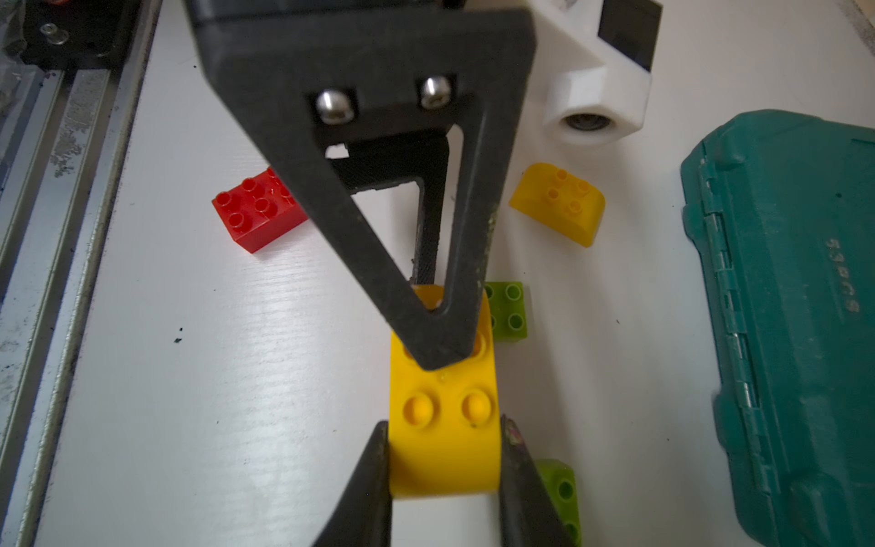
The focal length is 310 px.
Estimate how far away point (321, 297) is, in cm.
19.0
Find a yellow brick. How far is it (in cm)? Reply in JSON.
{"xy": [557, 203], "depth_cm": 20.2}
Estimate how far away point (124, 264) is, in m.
0.187
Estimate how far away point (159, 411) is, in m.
0.165
